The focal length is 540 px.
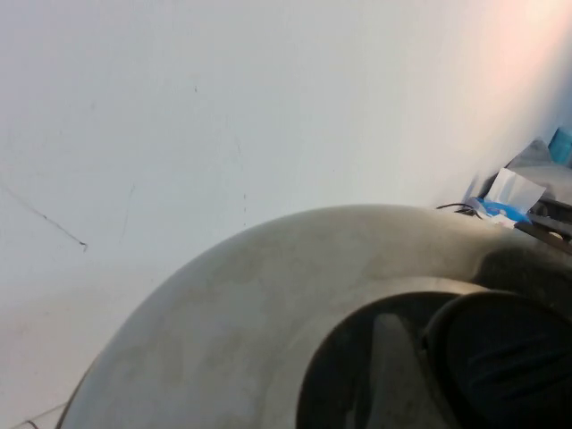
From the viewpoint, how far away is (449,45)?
0.903 meters

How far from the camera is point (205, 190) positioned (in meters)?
0.591

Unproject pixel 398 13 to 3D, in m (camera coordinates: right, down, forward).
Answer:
(0.156, -0.281, 0.735)

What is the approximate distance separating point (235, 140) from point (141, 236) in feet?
0.474

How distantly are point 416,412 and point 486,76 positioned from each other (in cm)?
114.2

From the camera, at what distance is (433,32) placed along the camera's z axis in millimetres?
840

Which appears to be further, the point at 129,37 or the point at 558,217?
the point at 558,217

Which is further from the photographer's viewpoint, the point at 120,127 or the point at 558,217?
the point at 558,217

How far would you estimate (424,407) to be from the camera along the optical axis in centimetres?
7.7

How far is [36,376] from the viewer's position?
0.533 m

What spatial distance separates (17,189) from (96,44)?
0.129m

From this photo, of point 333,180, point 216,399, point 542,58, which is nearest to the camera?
point 216,399

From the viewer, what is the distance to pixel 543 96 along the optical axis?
59.50 inches

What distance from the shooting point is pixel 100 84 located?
0.439 meters

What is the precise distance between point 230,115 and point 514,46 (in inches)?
32.68

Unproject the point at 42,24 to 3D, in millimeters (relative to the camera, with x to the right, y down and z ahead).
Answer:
(-170, -139, 384)

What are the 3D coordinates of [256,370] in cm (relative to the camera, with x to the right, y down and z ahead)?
(-0.7, 4.1, 15.0)

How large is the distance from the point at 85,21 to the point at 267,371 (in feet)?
1.147

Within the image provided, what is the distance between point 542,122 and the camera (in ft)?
5.571

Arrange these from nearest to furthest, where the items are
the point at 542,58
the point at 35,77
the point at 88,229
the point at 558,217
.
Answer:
the point at 35,77
the point at 88,229
the point at 542,58
the point at 558,217

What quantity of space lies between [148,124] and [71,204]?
9.8 cm

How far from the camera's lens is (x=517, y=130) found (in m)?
1.496
